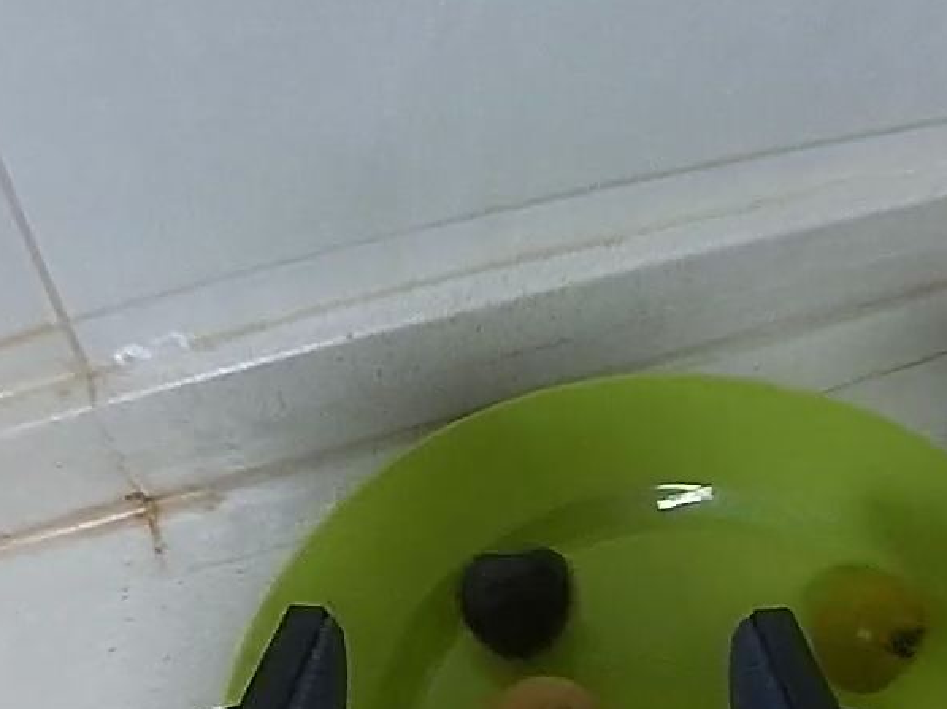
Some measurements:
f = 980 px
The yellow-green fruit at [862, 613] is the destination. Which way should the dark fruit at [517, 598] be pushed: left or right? Right.
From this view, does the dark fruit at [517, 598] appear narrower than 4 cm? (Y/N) Y.
